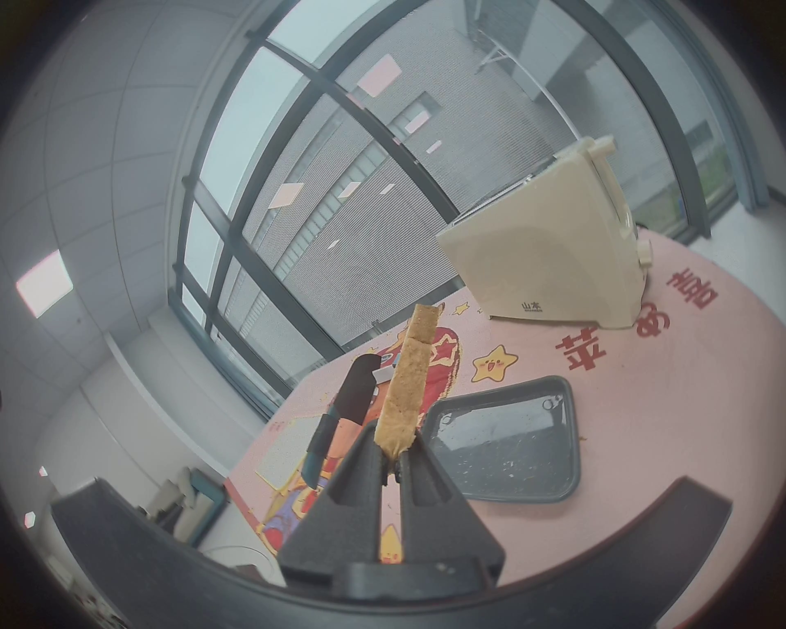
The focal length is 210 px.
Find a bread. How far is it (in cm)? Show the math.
Location: (405, 380)
Opposite edges: (391, 378), (425, 386)
Size in pixels = sqrt((425 - 391)**2 + (386 - 378)**2) = 35 px
Actual size ~ 1.4 cm
Depth = focal length * actual size / size in pixels = 210 * 1.4 / 35 = 8.4 cm
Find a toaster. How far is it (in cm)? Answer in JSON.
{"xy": [551, 245], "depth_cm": 16.2}
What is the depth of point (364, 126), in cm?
86.9
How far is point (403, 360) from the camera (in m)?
0.087
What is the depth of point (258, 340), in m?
2.404
